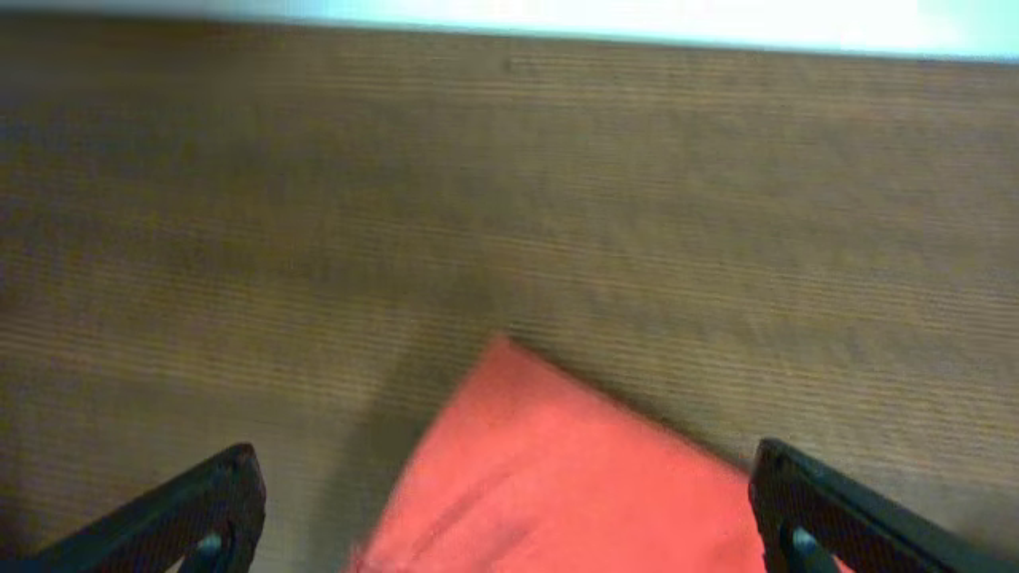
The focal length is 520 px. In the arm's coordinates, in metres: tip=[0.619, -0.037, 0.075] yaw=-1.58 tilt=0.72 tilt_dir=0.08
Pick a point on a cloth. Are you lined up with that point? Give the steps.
Cloth: at (550, 484)
Going straight down, the gripper lands at: (524, 450)
Error right in the image ≈ 0.008 m
Error up in the image ≈ -0.010 m
Image right, in the arm's axes = (cos(yaw), sin(yaw)) = (cos(-1.58), sin(-1.58)) = (-0.009, -1.000)
Image up, in the arm's axes = (-sin(yaw), cos(yaw)) = (1.000, -0.009)
Move = error right * image right + error up * image up = 0.008 * (-0.009, -1.000) + (-0.010) * (1.000, -0.009) = (-0.010, -0.008) m
Target = tip + move = (0.619, -0.037) + (-0.010, -0.008) = (0.609, -0.045) m
Length of the move = sqrt((-0.010)^2 + (-0.008)^2) = 0.013 m
Lined up (within 0.02 m)? 0.013 < 0.02, so yes
